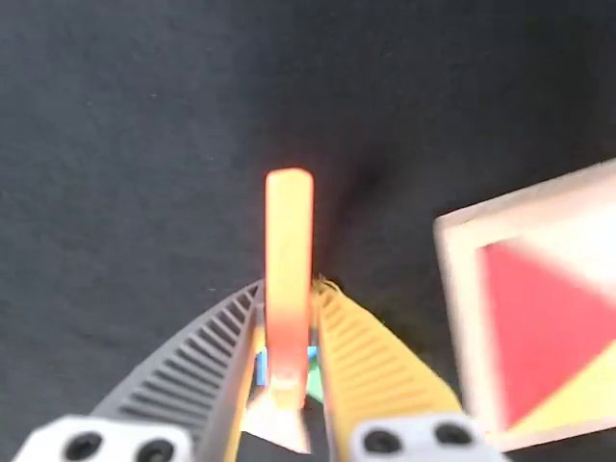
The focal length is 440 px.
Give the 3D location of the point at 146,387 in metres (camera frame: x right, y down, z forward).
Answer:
(-0.030, 0.032, 0.086)

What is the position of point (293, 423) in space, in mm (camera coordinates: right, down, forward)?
(-2, 75, 167)

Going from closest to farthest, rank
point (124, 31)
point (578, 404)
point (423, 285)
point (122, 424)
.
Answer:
1. point (122, 424)
2. point (124, 31)
3. point (423, 285)
4. point (578, 404)

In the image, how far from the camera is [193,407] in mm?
81

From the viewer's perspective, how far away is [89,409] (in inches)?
6.38

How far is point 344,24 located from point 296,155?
3.3cm

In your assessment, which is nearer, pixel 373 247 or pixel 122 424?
pixel 122 424

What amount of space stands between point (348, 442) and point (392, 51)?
0.084 m

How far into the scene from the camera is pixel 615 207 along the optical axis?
125 mm

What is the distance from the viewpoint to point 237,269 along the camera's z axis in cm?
13.3

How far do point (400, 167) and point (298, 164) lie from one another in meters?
0.028

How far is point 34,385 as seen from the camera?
154 millimetres

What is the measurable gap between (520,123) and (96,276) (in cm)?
12.7

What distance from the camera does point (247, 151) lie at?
114 mm

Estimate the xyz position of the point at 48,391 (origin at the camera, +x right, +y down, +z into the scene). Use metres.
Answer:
(-0.089, 0.059, 0.156)

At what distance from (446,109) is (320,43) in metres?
0.036

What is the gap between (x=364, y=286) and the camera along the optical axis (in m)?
0.139

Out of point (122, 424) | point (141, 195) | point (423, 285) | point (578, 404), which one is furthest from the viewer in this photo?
point (578, 404)

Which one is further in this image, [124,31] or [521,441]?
[521,441]

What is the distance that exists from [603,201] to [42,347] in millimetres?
179

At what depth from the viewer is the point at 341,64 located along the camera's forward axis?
0.105m

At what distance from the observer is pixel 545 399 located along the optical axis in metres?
0.169

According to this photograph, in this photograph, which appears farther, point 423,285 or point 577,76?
point 423,285
